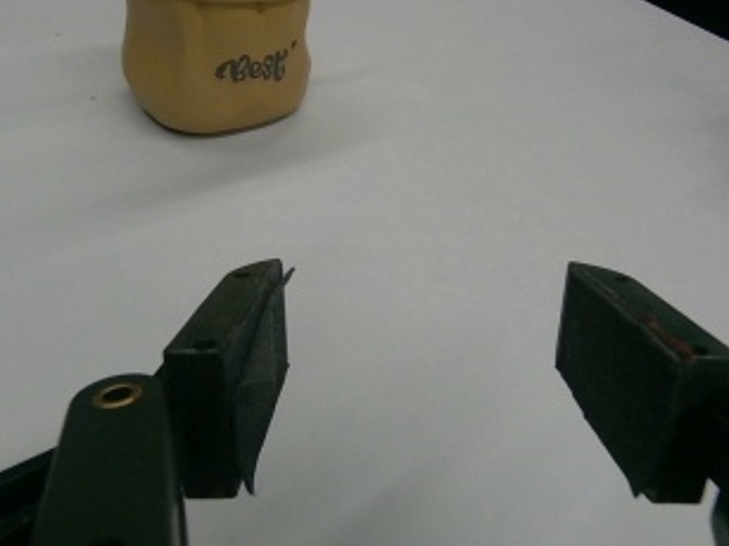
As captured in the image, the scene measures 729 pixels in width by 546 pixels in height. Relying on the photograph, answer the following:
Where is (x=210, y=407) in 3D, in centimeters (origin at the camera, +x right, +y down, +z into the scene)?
(-2.1, 1.9, 7.2)

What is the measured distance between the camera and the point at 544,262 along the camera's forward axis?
0.724 feet

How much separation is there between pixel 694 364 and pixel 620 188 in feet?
0.77

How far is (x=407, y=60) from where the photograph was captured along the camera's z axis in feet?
1.09

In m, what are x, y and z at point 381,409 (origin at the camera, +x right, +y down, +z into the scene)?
(0.005, 0.042, 0.157)

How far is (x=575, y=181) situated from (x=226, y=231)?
183 mm

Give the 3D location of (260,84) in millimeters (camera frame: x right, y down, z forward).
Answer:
(-46, -83, 227)

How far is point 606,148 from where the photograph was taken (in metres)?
0.30

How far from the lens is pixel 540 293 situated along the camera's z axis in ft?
0.68

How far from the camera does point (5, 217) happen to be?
7.10 inches

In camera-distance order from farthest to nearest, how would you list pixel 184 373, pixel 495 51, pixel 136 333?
pixel 495 51 → pixel 136 333 → pixel 184 373

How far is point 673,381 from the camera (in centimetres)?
6.9

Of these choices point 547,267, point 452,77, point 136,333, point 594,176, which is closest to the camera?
point 136,333

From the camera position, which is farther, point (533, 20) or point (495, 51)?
point (533, 20)

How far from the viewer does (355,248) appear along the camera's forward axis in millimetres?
204

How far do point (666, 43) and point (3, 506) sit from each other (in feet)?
1.79

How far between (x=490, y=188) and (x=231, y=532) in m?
0.19

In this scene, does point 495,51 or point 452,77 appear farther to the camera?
point 495,51

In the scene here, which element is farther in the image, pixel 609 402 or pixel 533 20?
pixel 533 20

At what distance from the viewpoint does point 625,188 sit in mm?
275

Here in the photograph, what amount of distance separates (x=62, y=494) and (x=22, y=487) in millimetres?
16

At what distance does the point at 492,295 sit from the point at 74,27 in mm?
269

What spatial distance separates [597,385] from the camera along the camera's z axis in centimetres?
8.7
